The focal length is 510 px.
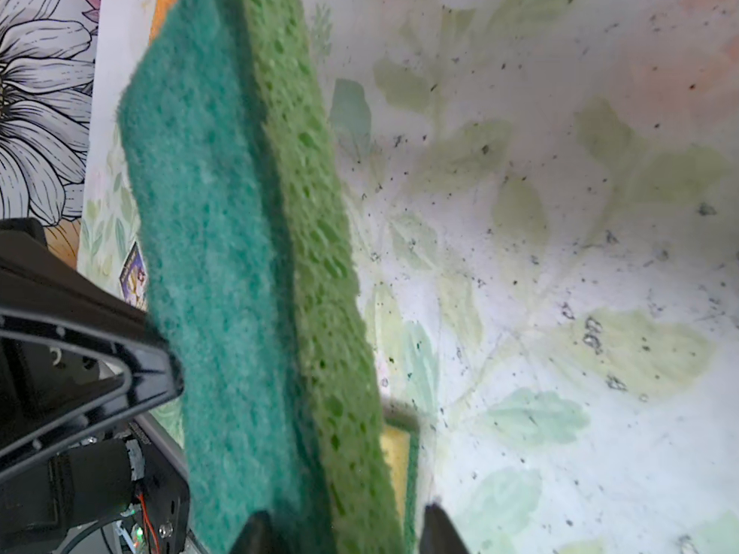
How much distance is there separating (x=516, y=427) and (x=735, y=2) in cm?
15.9

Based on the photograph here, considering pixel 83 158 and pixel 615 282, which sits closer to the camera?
pixel 615 282

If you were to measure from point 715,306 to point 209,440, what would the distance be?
157mm

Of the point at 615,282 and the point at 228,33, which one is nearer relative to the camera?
the point at 228,33

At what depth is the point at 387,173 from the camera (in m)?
0.262

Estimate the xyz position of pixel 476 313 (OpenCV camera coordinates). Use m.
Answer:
(0.046, 0.015, 0.227)

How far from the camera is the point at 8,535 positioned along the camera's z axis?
14.04 inches

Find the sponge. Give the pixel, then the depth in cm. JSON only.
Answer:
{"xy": [255, 252], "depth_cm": 9.0}

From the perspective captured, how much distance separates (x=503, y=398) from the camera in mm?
219

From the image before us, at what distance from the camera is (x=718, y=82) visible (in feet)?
0.538

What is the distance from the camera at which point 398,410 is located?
0.850 ft

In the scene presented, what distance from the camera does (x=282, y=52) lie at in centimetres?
9.1

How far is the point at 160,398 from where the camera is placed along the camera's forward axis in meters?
0.136

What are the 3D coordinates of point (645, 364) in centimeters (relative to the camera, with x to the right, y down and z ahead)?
(9.5, 2.8, 18.1)

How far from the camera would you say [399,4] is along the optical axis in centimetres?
25.5

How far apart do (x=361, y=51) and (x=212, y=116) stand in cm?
20.3

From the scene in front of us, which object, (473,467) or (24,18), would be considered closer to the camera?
(473,467)

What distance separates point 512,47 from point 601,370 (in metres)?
0.127
